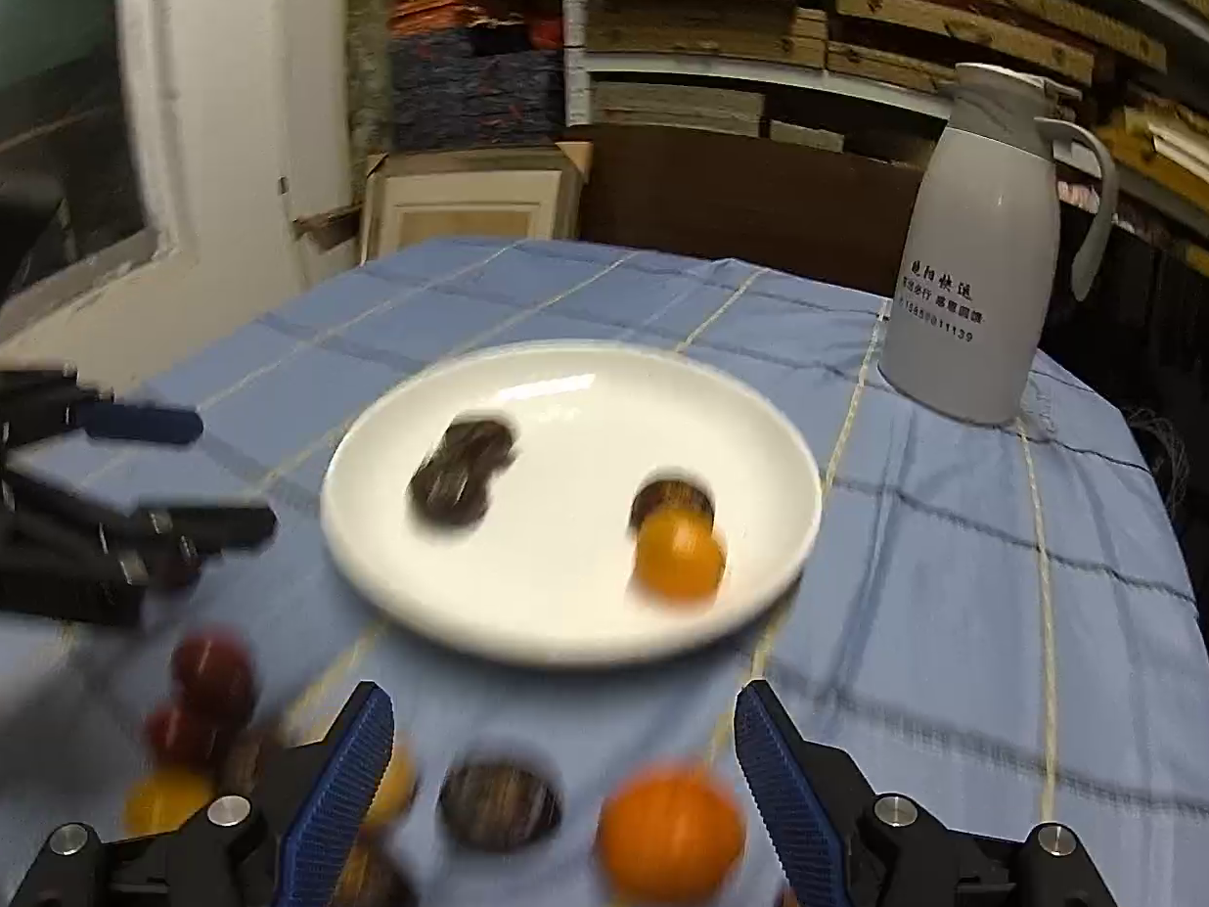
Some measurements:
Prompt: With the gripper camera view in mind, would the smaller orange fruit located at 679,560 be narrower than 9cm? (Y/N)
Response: Y

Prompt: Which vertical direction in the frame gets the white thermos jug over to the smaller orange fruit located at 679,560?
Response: down

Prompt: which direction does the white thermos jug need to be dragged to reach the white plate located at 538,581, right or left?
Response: left

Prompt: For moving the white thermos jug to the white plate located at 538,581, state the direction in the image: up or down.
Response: down

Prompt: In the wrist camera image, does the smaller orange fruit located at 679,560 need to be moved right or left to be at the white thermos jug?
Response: right

